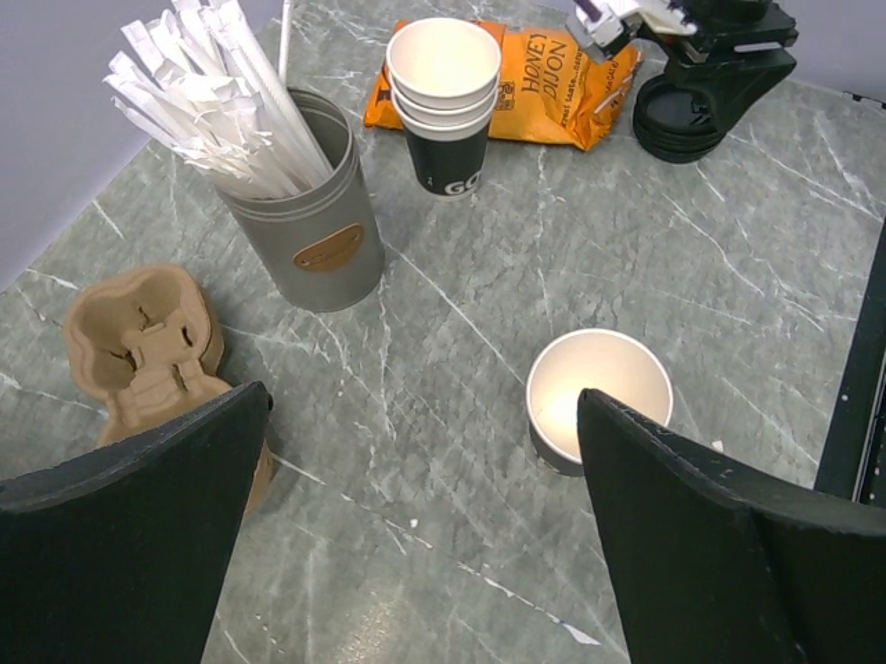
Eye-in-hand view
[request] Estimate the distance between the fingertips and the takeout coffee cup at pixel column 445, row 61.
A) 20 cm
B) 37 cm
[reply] B)
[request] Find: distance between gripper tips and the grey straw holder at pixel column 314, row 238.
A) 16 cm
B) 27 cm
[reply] B)
